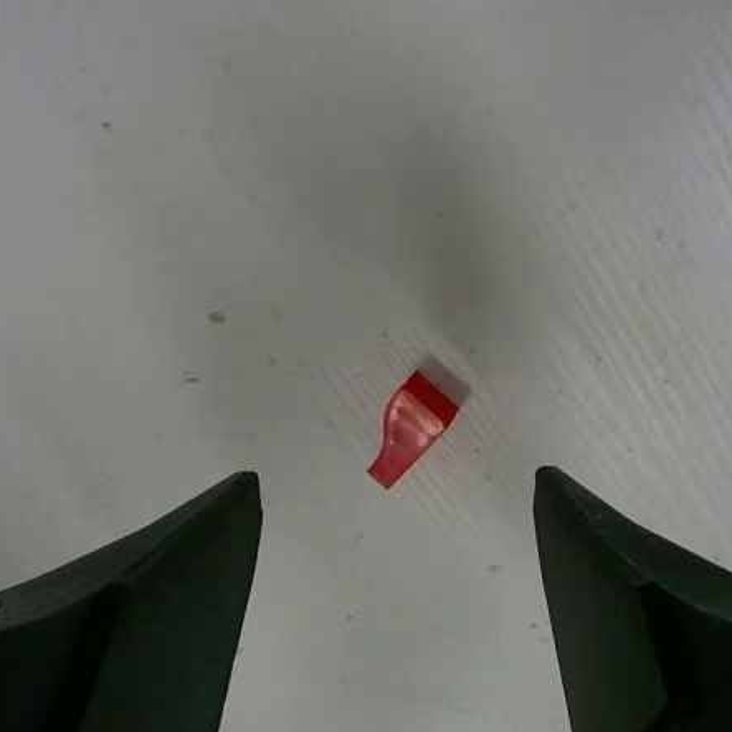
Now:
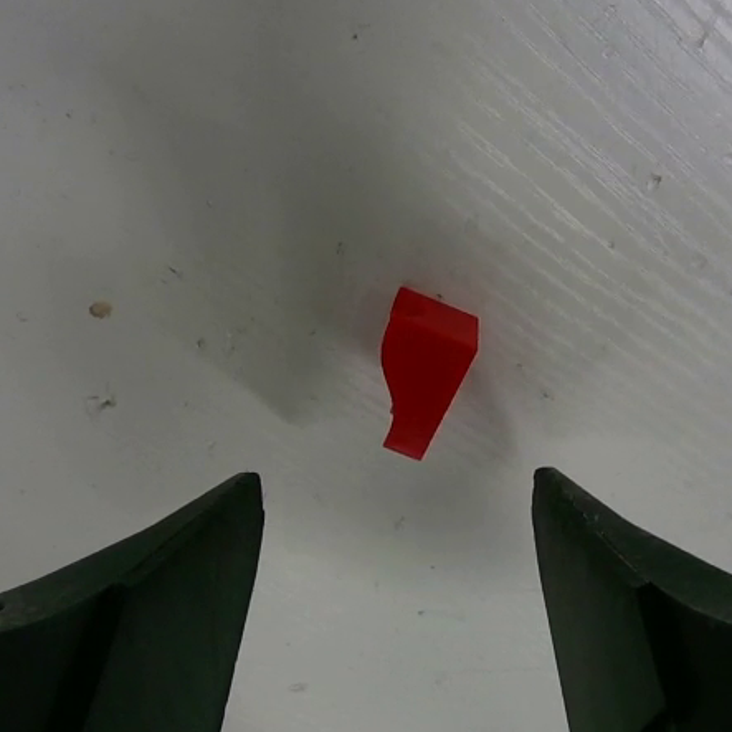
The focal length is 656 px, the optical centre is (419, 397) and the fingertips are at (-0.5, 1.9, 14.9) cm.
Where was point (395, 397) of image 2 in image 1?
[385, 441]
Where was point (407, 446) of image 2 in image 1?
[382, 477]
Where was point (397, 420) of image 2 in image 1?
[382, 456]
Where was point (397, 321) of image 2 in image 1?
[402, 393]
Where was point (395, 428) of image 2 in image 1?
[379, 461]
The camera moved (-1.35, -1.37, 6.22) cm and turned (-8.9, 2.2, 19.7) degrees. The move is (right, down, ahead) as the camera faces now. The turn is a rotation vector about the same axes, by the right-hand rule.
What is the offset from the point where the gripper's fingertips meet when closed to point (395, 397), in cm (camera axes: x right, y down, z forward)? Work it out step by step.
Same point in image 1: (385, 441)
Lens distortion: small
With the camera's turn undone = (385, 441) rotated by (8.9, -2.2, -19.7) degrees = (360, 354)
Disparity in y = 354 - 397 = -43 px
Pixels from centre = 354 - 397 = -43 px
Depth = (focal length * move down - pixels from centre * move ahead) / disparity = (656 * (-1.37) - (-43) * 6.22) / (-43) = (-898.72 - (-267.46)) / (-43) = -631.26 / (-43) = 14.7 cm
Right of the camera = (x - centre x) * depth / focal length = (395 - 419) * 14.7 / 656 = -0.5 cm
Down from the camera = (y - centre y) * depth / focal length = (397 - 397) * 14.7 / 656 = 0.0 cm
Offset = (right, down, depth) - fingertips = (-0.5, 0.0, 14.7) - (-0.5, 1.9, 14.9) = (0.0, -1.9, -0.2) cm
Between the fingers? maybe
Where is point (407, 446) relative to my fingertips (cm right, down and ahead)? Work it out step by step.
Same point in image 1: (382, 477)
Lens distortion: small
With the camera's turn undone = (382, 477) rotated by (8.9, -2.2, -19.7) degrees = (369, 389)
Disparity in y = 389 - 446 = -57 px
Pixels from centre = 389 - 397 = -8 px
Depth = (focal length * move down - pixels from centre * move ahead) / disparity = (656 * (-1.37) - (-8) * 6.22) / (-57) = (-898.72 - (-49.76)) / (-57) = -848.96 / (-57) = 14.9 cm
Right of the camera = (x - centre x) * depth / focal length = (407 - 419) * 14.9 / 656 = -0.3 cm
Down from the camera = (y - centre y) * depth / focal length = (446 - 397) * 14.9 / 656 = 1.1 cm
Offset = (right, down, depth) - fingertips = (-0.3, 1.1, 14.9) - (-0.5, 1.9, 14.9) = (0.2, -0.8, 0.0) cm
Between the fingers? maybe
